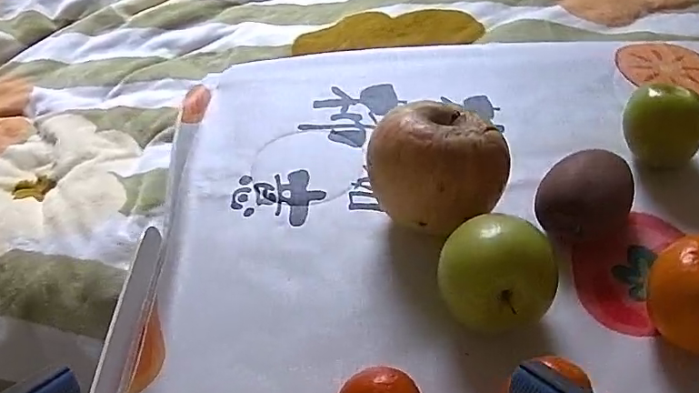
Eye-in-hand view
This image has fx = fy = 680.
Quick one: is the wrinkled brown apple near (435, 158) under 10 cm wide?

yep

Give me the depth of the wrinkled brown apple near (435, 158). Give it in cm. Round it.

approximately 32 cm

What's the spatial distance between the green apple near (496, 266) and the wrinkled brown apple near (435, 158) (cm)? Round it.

approximately 6 cm

